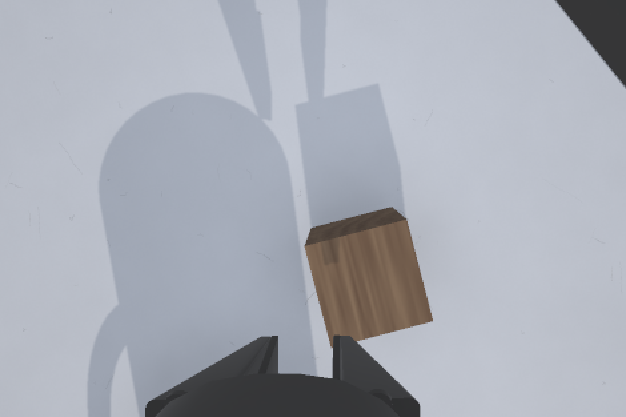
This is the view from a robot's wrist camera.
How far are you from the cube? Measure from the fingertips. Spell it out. Three centimetres
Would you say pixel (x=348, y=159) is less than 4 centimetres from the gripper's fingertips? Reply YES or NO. NO
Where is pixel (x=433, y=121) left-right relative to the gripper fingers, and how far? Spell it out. Right by five centimetres
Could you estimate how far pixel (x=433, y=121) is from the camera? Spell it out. Eighteen centimetres
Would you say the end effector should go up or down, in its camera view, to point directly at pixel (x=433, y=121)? Up
